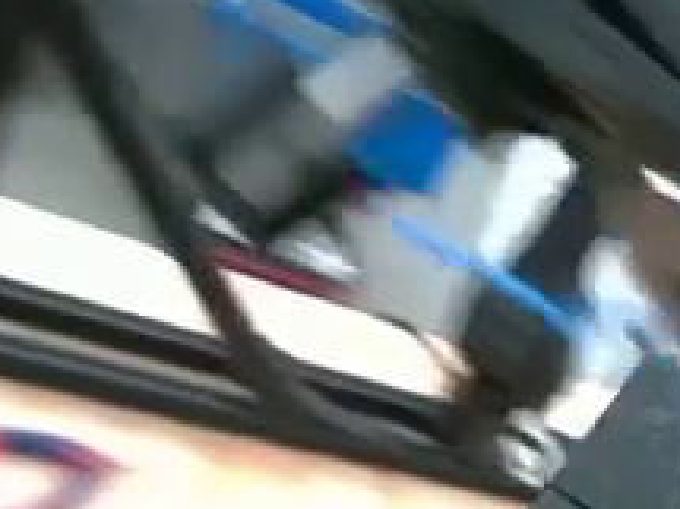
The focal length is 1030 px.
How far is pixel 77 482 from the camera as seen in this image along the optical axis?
23.70 inches

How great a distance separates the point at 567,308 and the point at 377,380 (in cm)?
18.3

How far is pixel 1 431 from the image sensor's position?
1.994 ft

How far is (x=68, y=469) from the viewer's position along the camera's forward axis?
60.7 centimetres

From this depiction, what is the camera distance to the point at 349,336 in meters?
0.821

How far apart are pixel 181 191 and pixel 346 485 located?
0.220m

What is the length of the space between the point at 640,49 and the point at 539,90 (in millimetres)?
28

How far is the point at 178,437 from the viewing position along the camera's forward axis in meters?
0.661

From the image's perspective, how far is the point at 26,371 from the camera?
0.650 m

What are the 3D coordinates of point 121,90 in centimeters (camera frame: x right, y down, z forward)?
(-10.6, -8.5, 56.5)

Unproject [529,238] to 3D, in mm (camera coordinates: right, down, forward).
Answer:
(121, -10, 645)

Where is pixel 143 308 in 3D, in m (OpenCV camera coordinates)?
(-0.125, 0.036, 0.746)

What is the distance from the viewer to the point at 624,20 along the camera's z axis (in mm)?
201

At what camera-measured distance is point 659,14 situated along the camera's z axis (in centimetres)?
19.8

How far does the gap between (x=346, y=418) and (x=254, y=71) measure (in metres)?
0.491

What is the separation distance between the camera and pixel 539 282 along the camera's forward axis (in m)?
0.651
